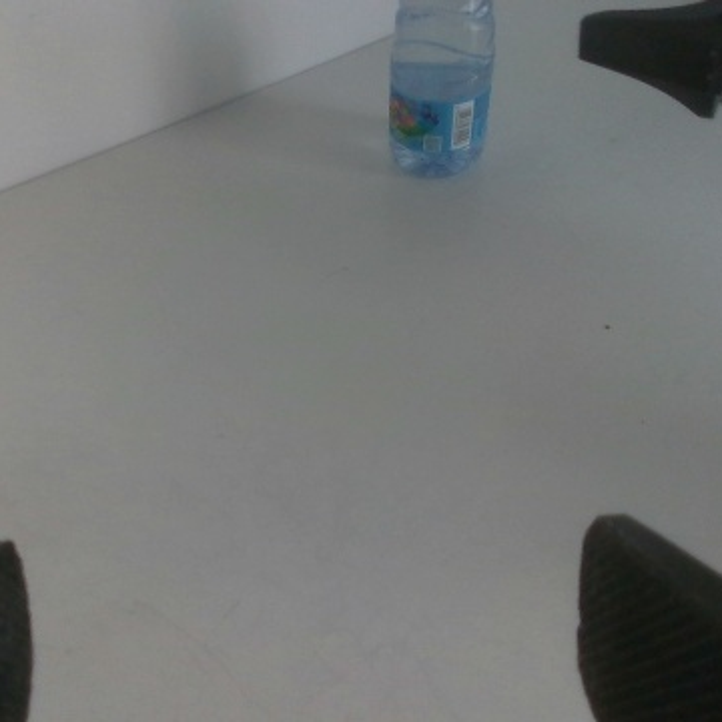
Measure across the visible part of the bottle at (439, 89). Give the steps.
Physical size ≈ 6.3 cm
Edge pixels: (390, 89), (490, 89)
Apparent size = 490 - 390 = 100 px
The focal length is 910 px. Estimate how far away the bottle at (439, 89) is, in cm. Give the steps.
Depth = focal length × physical size / apparent size = 910 × 6.3 / 100 = 57.3 cm
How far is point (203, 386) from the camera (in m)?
0.504
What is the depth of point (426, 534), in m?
0.428
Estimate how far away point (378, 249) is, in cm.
57.2
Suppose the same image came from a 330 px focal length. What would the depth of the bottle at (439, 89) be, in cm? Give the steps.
Depth = focal length × physical size / apparent size = 330 × 6.3 / 100 = 20.8 cm
